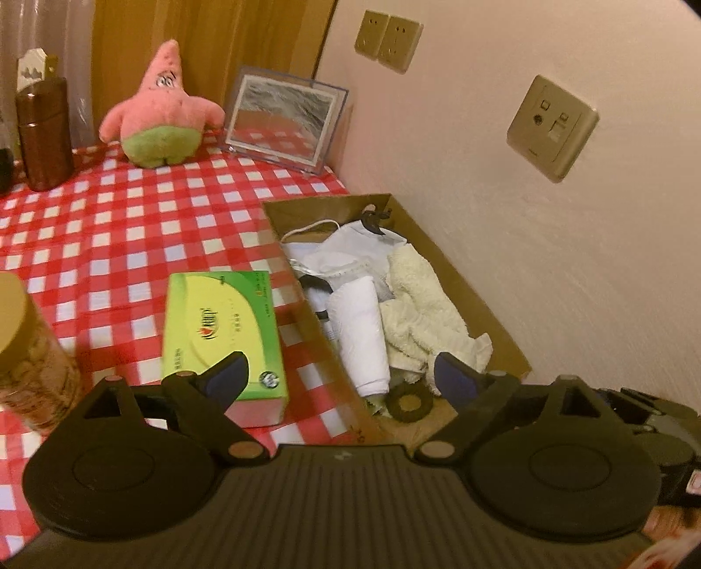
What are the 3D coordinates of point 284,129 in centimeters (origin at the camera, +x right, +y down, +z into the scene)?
(-11.0, -27.9, 56.7)

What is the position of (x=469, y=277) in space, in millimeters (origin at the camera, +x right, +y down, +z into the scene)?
(166, -1, 406)

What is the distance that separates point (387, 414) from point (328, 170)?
1.597 ft

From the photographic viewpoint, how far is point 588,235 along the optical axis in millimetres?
254

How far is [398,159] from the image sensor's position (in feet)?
1.604

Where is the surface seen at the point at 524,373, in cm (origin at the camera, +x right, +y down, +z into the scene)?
(21.5, 11.3, 33.3)

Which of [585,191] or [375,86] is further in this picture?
[375,86]

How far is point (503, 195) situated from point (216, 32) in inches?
23.94

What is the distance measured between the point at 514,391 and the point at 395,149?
47.4 centimetres

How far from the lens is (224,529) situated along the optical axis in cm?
3.7

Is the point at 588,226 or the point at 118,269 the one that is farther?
the point at 118,269

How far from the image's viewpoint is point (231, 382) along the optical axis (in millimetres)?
111

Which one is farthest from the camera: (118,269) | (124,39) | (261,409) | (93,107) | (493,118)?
(93,107)

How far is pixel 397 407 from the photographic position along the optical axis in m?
0.325

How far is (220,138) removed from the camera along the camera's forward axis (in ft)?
1.890

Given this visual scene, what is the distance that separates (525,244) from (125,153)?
2.104 feet

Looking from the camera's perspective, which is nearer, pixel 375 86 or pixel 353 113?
pixel 375 86

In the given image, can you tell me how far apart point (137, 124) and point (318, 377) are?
49.9 cm

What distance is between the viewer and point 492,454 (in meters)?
0.054

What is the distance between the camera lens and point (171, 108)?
449 millimetres

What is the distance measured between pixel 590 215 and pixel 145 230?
0.550 m

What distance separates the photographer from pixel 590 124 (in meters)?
0.221

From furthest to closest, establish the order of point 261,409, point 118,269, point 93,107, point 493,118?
1. point 93,107
2. point 118,269
3. point 493,118
4. point 261,409
